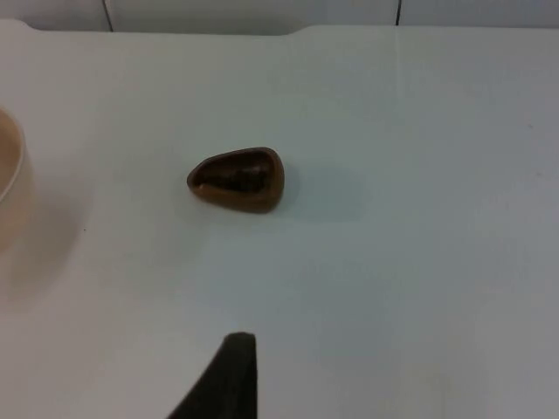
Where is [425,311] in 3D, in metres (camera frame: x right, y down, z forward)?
(0.120, 0.071, 0.435)

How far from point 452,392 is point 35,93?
1.836ft

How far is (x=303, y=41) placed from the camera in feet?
2.298

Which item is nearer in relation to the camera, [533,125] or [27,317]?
[27,317]

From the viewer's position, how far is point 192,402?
87 mm

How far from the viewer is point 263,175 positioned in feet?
1.702

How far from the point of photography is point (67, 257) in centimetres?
48.2

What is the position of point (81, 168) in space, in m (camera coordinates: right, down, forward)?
(-0.204, -0.058, 0.555)

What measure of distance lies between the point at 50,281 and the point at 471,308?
0.356m

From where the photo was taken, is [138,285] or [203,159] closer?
[138,285]

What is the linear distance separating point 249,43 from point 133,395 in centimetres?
48.0

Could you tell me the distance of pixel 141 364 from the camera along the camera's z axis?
0.412m

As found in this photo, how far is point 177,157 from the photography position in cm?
56.2

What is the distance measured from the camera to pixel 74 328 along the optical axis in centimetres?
43.4

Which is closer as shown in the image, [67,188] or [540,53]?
[67,188]

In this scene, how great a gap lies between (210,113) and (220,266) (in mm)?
217

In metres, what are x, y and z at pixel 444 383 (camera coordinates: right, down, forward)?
(0.122, 0.117, 0.396)

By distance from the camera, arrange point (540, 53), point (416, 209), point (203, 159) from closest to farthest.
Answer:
point (416, 209) → point (203, 159) → point (540, 53)

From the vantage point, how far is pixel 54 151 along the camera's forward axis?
0.573 meters

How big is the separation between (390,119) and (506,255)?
20.5cm

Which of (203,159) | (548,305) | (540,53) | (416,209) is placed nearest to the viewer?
(548,305)

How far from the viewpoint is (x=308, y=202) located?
1.694ft

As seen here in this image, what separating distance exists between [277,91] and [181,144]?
13.8 cm
